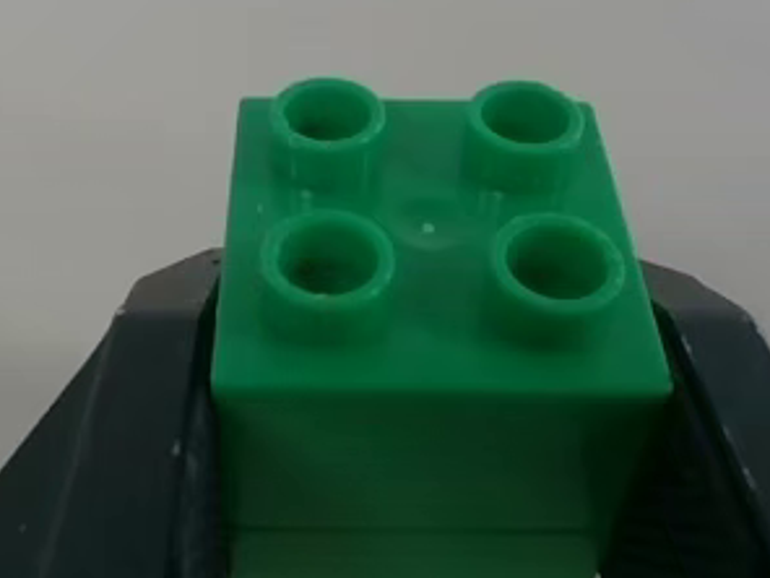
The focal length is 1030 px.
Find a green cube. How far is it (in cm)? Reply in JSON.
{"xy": [433, 347], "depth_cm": 7.2}
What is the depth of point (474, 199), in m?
0.08
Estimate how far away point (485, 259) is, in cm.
7.8
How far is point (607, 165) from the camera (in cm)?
8.5
